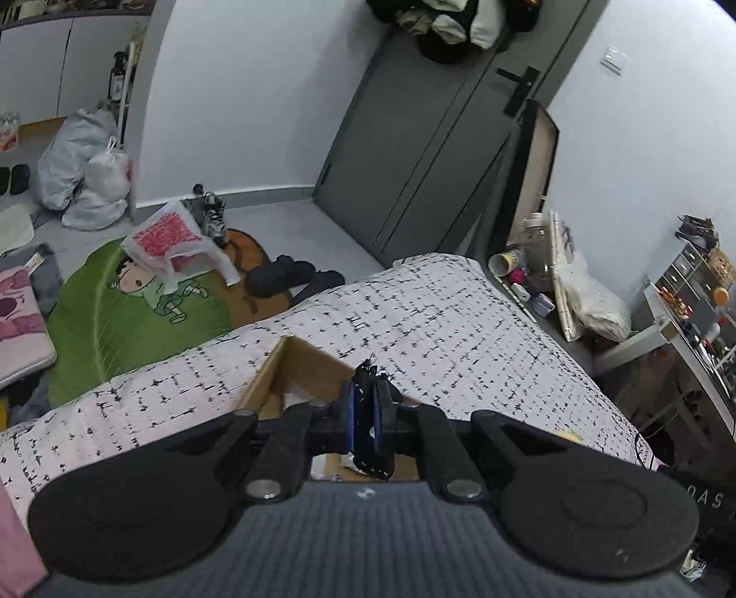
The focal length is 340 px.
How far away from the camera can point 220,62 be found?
0.84 m

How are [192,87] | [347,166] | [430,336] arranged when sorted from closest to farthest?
[430,336] → [192,87] → [347,166]

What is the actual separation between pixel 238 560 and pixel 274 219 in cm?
149.7

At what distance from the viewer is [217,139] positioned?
1.07 m

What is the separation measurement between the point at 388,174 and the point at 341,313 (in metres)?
1.10

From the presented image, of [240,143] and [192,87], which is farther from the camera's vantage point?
[240,143]

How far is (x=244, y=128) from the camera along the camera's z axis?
1115mm

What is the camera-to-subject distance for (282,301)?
3.568 feet

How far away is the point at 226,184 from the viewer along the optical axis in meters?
1.26

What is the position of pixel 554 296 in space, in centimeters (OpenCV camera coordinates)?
(50.2, -2.8, 80.7)

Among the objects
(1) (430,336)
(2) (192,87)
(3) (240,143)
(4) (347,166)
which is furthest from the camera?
(4) (347,166)

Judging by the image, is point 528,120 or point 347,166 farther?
point 347,166

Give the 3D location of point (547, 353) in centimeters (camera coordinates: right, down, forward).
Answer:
(36.7, 9.3, 61.7)

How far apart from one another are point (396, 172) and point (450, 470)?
1435 mm

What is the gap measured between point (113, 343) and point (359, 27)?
4.659 feet

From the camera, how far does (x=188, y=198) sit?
1126 mm

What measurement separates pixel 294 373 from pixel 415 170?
120.1 cm

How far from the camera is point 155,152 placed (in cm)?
91.9

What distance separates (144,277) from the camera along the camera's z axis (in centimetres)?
89.6

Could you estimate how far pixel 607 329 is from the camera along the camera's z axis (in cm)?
73.7

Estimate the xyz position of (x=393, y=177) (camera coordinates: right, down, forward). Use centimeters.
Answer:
(12.3, -54.8, 137.9)

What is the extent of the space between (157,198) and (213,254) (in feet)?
1.26

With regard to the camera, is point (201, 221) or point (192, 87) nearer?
point (192, 87)
